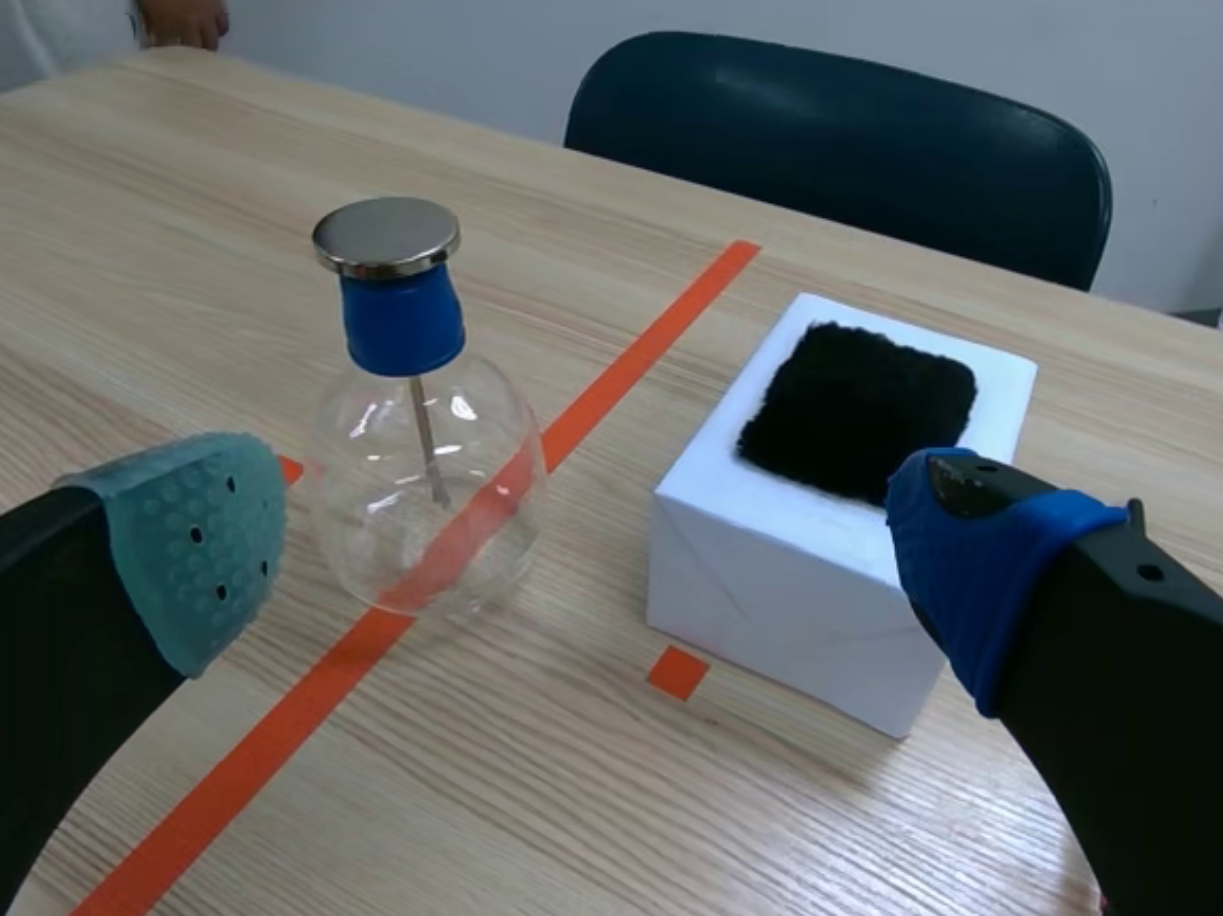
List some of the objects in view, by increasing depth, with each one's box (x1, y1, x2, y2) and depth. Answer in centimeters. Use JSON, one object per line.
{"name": "white box", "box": [649, 295, 1036, 738], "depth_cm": 28.7}
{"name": "clear glass bottle", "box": [307, 197, 545, 615], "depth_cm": 29.3}
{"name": "black fur patch", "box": [738, 322, 977, 507], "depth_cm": 32.2}
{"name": "dark green chair", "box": [564, 32, 1111, 290], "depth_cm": 62.9}

